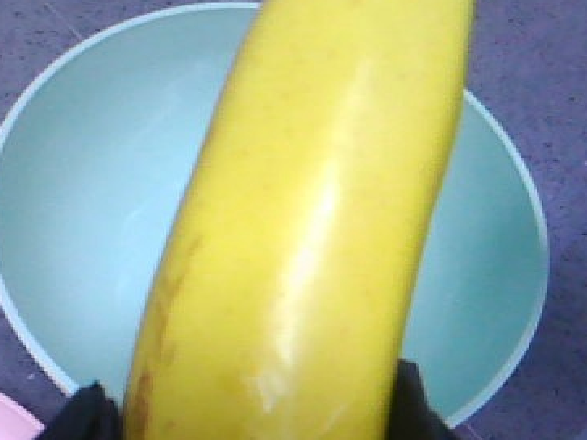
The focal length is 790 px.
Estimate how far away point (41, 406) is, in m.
0.328
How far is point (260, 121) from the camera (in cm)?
11.2
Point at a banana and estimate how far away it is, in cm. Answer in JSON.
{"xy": [274, 319], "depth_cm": 10.3}
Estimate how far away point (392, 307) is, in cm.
11.1
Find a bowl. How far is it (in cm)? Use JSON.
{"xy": [95, 144], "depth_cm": 33.2}
